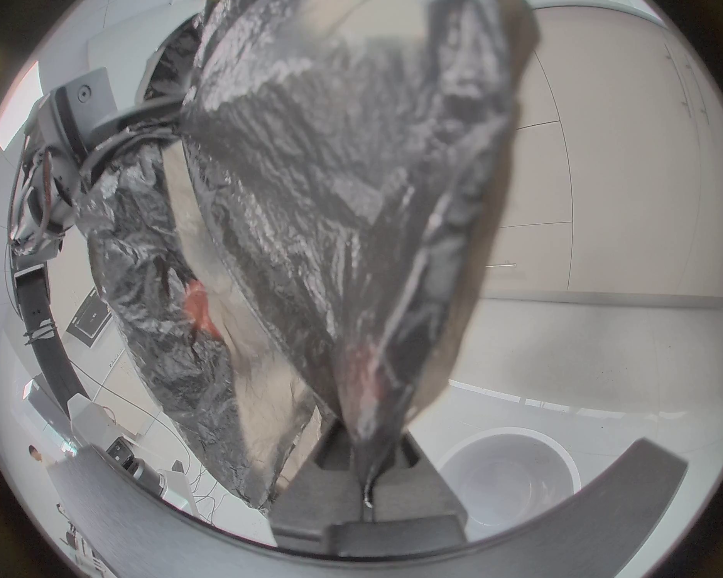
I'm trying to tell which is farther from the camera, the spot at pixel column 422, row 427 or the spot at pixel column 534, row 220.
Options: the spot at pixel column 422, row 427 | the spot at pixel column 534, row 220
the spot at pixel column 422, row 427
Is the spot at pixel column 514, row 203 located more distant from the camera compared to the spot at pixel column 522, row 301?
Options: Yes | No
No
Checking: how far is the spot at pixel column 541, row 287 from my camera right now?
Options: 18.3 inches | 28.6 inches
18.3 inches
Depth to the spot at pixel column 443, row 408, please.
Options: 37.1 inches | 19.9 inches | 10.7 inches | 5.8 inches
19.9 inches
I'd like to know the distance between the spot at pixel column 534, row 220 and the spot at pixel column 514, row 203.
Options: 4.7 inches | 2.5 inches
2.5 inches
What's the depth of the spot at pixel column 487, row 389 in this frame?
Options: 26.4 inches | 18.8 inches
18.8 inches
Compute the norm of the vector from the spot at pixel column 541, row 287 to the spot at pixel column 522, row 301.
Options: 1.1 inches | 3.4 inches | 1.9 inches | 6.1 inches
6.1 inches
